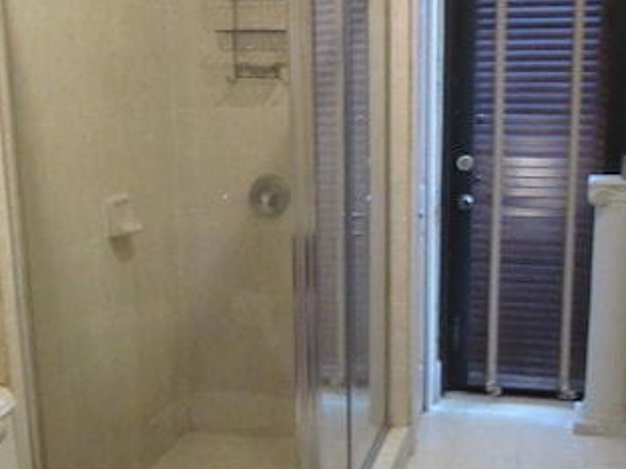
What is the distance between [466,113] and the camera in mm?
4023

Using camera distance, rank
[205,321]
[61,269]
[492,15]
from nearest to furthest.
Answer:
[61,269] → [205,321] → [492,15]

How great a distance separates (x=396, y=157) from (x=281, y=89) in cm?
85

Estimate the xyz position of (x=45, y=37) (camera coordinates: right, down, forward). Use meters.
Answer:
(-0.70, -0.52, 2.55)

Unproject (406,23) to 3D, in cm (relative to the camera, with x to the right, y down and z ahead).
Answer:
(31, -71, 331)

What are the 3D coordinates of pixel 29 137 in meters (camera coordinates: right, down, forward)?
(-0.74, -0.25, 2.51)

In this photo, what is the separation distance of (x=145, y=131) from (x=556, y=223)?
189 centimetres

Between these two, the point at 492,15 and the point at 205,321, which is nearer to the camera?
the point at 205,321

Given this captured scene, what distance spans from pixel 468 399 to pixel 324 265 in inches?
72.6

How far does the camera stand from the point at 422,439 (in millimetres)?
3739

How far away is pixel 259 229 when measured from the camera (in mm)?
2881

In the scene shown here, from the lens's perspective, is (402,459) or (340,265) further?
(402,459)

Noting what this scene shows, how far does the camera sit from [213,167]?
3.00m

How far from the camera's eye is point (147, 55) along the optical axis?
293 centimetres

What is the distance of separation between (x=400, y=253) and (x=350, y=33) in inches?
37.4

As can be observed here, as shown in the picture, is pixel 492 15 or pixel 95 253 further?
pixel 492 15

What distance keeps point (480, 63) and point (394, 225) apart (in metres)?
0.96

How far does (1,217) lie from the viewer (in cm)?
237

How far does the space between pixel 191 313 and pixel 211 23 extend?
93cm

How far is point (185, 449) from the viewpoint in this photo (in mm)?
3085

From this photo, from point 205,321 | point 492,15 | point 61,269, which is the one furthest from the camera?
point 492,15

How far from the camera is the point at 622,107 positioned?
3.89 meters

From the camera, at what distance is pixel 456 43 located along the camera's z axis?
399 cm
